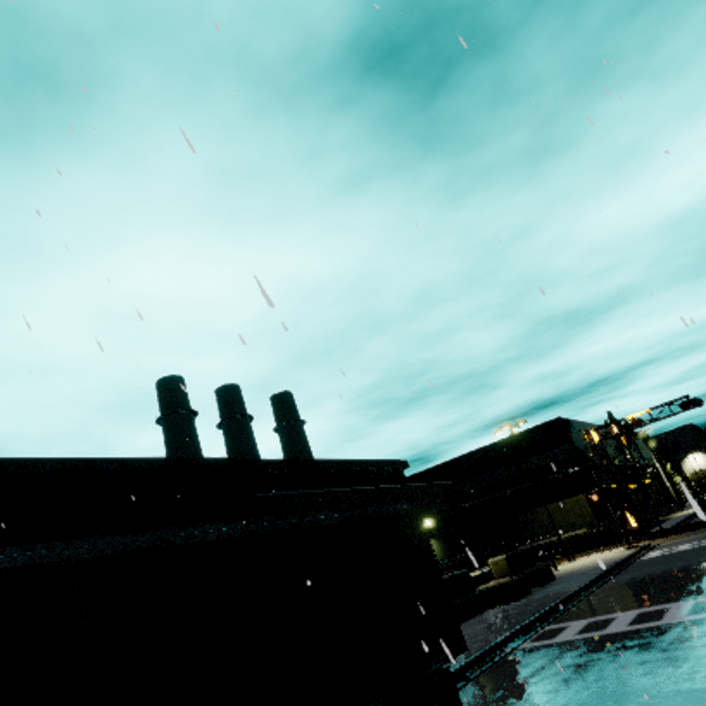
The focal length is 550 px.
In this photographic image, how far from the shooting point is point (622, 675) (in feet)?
37.2

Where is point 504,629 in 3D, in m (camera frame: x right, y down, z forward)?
(4.70, 9.07, 18.80)

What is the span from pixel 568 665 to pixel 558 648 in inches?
89.0

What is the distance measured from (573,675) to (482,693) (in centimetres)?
195

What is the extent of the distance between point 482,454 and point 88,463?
4010 cm

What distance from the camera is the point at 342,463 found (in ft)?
130

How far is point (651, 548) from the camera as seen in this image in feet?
120

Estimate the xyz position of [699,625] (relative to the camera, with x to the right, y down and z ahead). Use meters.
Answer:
(7.67, 6.26, 13.79)

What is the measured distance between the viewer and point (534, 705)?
426 inches

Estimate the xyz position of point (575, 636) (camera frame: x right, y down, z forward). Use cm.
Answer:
(592, 789, 1624)

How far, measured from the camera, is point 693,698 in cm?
922

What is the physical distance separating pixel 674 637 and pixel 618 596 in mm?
8776

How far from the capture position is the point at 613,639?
14622 mm

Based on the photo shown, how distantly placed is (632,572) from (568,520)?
19300 mm

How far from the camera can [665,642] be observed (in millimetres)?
13009

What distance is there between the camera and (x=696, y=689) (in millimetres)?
9573

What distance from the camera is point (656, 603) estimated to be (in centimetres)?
1802
